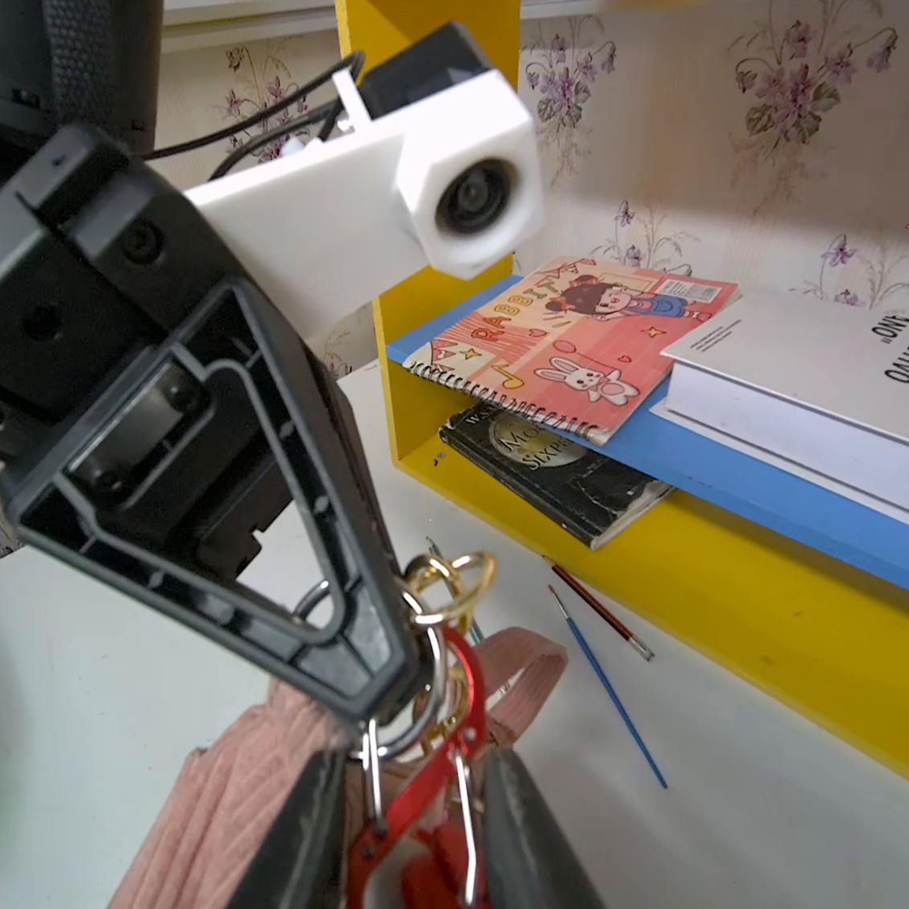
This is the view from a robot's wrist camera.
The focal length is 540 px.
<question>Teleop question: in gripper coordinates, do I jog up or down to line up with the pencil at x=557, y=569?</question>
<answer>down</answer>
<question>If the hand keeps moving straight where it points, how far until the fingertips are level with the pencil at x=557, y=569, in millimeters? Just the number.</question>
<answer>331</answer>
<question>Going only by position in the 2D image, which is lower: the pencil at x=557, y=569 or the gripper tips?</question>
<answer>the gripper tips</answer>
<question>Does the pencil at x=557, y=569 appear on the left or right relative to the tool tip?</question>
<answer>right</answer>
